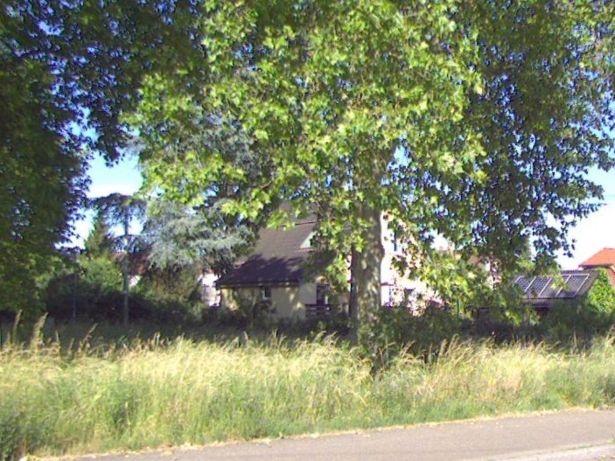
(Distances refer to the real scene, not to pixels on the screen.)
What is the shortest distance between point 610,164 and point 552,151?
3.93 ft

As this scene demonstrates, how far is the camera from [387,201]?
40.1ft

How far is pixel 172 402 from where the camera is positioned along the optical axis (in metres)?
10.3

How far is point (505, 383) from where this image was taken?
1314cm

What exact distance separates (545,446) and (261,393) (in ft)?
11.1

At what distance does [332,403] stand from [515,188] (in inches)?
339

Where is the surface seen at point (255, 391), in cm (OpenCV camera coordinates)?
(-62, 183, 1024)

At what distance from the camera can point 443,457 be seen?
898cm

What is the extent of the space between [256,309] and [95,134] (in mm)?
15912

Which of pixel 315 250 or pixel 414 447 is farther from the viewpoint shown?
pixel 315 250

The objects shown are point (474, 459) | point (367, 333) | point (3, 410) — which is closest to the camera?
point (3, 410)

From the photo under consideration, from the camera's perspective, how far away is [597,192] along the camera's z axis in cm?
1750

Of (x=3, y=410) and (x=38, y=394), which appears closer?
(x=3, y=410)

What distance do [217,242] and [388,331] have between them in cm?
3413

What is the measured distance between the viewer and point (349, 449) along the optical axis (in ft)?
30.4

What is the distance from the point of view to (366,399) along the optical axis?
11473 mm

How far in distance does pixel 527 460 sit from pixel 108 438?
14.9ft

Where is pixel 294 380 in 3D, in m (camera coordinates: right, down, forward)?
(-0.17, 1.94, 11.60)

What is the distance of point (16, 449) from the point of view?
853cm

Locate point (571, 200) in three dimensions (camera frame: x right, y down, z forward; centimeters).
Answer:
(521, -56, 1695)

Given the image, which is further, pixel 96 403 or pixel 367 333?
pixel 367 333

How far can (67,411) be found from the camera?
9.05 meters

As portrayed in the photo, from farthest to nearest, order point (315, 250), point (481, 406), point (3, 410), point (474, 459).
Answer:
point (315, 250), point (481, 406), point (474, 459), point (3, 410)
